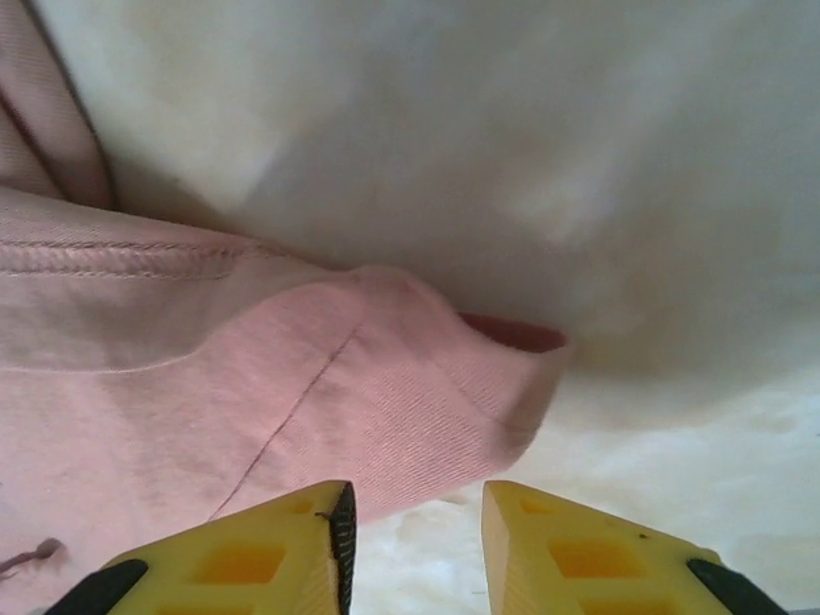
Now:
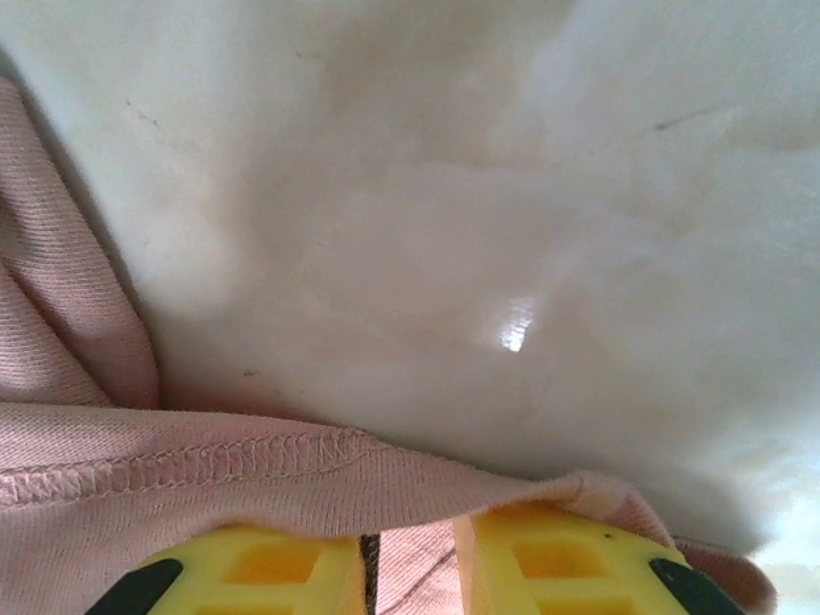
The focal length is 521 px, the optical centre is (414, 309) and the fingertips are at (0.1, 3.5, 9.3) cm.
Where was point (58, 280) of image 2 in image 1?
[17, 77]
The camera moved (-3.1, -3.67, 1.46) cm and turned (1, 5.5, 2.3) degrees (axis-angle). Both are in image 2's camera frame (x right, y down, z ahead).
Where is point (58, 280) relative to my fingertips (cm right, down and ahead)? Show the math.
Same point in image 1: (17, 77)
Lens distortion: small
Corrected for the turn = (17, 77) rotated by (-1, -5.5, -2.3) degrees = (-75, 87)
Shift in y = 87 − 280 = -193 px
Pixels from centre = 87 − 309 = -222 px
Depth = (focal length × move down − pixels from centre × move ahead) ÷ shift = (521 × (-3.67) − (-222) × 1.46) ÷ (-193) = (-1912.07 − (-324.12)) ÷ (-193) = -1587.95 ÷ (-193) = 8.2 cm
Right of the camera = (x − centre x) × depth ÷ focal length = (58 − 414) × 8.2 ÷ 521 = -5.6 cm
Down from the camera = (y − centre y) × depth ÷ focal length = (280 − 309) × 8.2 ÷ 521 = -0.5 cm
Offset = (right, down, depth) − fingertips = (-5.6, -0.5, 8.2) − (0.1, 3.5, 9.3) = (-5.7, -4.0, -1.1) cm
Is that point where the fingertips would close? no
